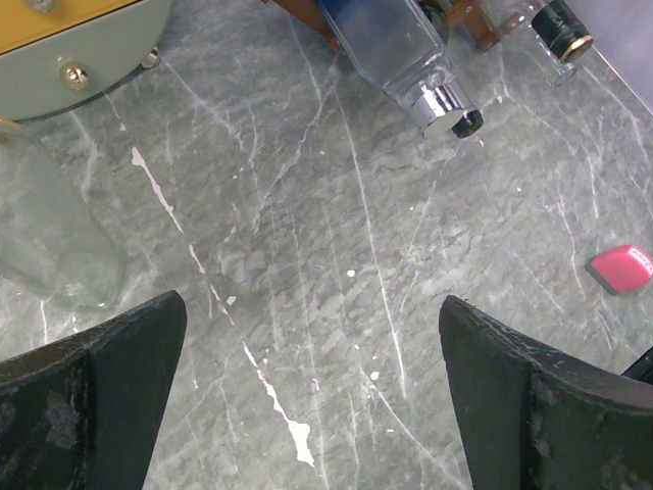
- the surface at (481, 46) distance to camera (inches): 21
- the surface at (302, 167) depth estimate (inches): 18
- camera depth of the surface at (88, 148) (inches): 16
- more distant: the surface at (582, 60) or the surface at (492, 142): surface at (582, 60)
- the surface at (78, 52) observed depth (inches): 14
